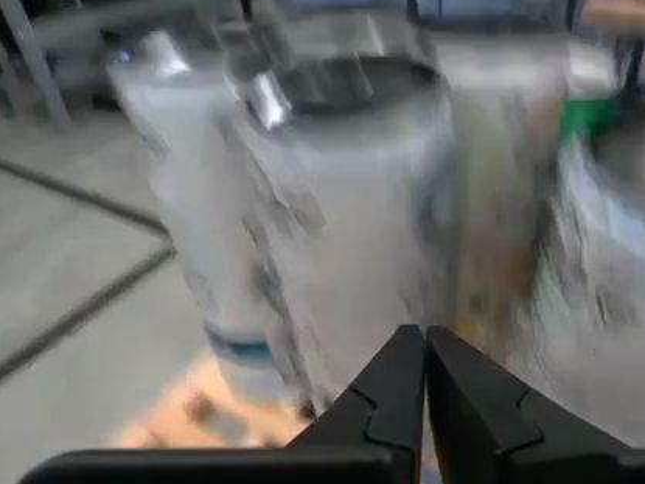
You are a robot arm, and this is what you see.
**Question:** Could you check if pixel (378, 256) is closer to the camera than 0.3 meters? (Y/N)
**Answer:** Y

**Question:** What's the depth to pixel (359, 266), in m? Number only.
**Answer:** 0.135

**Question:** Checking: how far is pixel (372, 164) from my camera right now, in m? Number only.
**Answer:** 0.116

**Question:** Which is the closer of the two, pixel (39, 424) or pixel (122, 161)?
**Answer:** pixel (39, 424)

**Question:** How much distance lies between pixel (122, 161) and pixel (372, 164), point to point, in m? Number only.
**Answer:** 2.618

